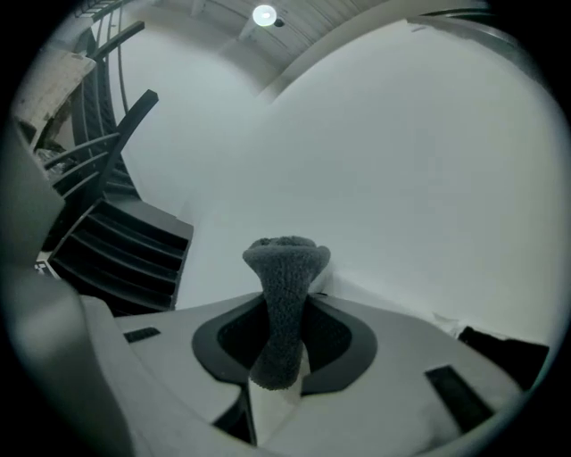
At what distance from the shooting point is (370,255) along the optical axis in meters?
0.09

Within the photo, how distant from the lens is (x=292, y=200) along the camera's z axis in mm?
192

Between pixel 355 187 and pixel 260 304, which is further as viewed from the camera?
pixel 355 187

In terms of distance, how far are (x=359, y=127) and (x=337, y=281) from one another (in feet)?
0.63

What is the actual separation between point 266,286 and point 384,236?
9.0 centimetres

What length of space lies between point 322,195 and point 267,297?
0.400 feet

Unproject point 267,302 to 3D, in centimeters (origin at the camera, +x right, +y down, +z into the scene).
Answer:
(-1.1, 4.9, 7.6)

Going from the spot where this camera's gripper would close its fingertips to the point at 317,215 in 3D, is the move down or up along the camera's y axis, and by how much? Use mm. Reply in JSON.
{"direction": "up", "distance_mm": 62}

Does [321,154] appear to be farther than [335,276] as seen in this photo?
Yes

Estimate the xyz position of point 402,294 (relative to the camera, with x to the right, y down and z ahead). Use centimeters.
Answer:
(7.3, 4.4, 6.2)

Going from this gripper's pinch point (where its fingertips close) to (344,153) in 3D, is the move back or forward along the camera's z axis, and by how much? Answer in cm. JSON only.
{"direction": "forward", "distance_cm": 4.2}

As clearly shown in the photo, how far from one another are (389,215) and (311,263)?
0.238 feet

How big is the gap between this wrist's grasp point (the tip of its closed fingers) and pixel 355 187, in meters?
0.12

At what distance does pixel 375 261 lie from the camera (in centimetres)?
8.5

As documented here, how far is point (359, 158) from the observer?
130 millimetres

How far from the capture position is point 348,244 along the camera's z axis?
4.18 inches

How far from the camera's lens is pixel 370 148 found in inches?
4.81

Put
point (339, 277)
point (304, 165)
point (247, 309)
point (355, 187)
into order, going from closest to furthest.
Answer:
point (247, 309) → point (339, 277) → point (355, 187) → point (304, 165)

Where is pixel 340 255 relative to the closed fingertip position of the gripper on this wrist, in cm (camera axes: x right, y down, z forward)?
(5.3, -2.6, 0.1)

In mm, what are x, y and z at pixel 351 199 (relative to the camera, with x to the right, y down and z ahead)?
(63, -23, 120)

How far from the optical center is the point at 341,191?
0.13 metres

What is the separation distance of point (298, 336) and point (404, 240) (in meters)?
0.10

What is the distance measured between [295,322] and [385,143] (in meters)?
0.18

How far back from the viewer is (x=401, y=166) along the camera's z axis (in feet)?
0.30

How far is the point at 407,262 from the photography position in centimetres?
6.8

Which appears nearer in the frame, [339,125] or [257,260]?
[257,260]

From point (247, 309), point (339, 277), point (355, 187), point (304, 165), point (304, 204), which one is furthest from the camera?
point (304, 165)
